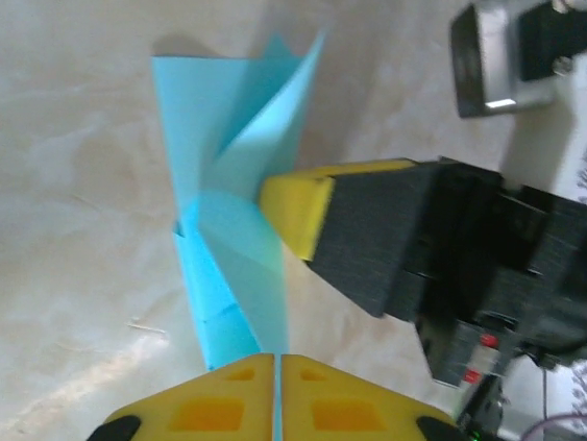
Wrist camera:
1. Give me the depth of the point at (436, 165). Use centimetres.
It's about 14.6 cm away.
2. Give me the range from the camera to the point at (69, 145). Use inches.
4.8 in from the camera.
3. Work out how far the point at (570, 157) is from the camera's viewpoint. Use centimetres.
13.9 cm from the camera.
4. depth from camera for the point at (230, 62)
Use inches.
Close to 6.5 in.
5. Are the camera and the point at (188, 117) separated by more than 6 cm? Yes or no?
Yes
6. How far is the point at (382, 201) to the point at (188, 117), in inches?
Around 3.0 in.
